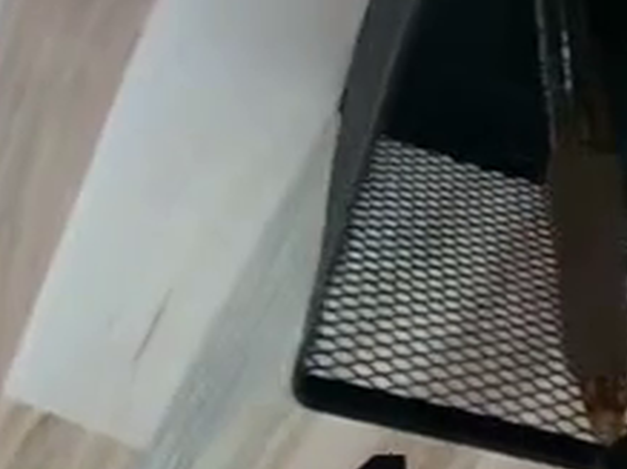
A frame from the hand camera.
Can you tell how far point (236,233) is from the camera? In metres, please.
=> about 0.232 m
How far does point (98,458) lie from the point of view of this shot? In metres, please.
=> about 0.277 m
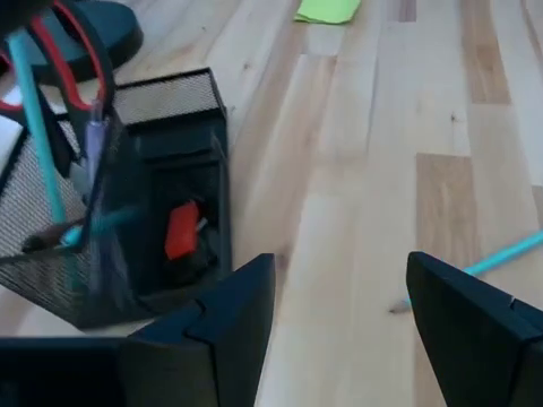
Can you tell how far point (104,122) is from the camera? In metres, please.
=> about 0.226 m
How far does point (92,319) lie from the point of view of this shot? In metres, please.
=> about 0.236 m
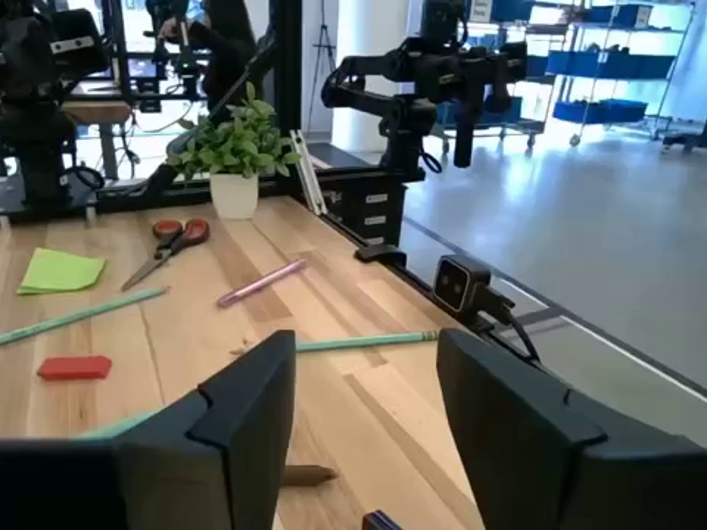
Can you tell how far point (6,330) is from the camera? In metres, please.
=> about 0.407 m
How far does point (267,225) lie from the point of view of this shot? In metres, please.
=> about 0.681 m
